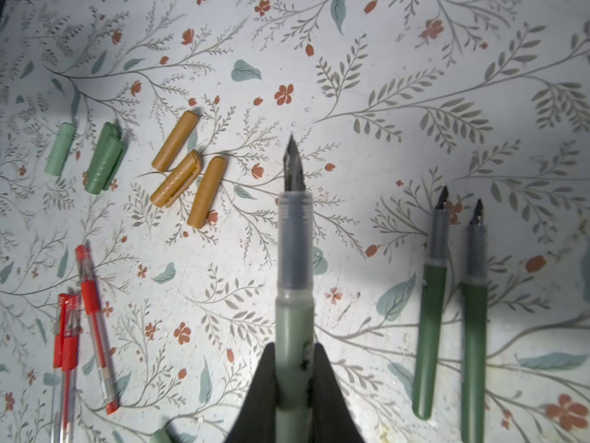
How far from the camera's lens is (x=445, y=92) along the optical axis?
0.156 metres

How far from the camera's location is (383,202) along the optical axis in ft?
0.538

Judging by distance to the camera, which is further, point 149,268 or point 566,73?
point 149,268

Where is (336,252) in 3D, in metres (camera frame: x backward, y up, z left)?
(-0.172, -0.020, -0.028)

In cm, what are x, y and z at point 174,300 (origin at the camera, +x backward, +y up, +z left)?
(-21.6, -6.3, 10.4)

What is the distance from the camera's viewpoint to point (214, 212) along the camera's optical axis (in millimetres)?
211

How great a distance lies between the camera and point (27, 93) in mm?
333

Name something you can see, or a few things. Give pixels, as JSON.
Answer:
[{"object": "green pen", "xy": [294, 268]}]

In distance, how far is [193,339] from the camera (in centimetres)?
20.6

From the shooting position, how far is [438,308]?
0.141m

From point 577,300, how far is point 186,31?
0.349 meters

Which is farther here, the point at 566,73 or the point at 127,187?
the point at 127,187

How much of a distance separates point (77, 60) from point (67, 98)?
0.045 meters

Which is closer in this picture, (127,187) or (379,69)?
(379,69)

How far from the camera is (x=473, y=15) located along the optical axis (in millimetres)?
154

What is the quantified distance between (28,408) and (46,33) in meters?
0.427

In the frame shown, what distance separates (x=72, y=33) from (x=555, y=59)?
0.480 m

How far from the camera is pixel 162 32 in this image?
0.830 ft
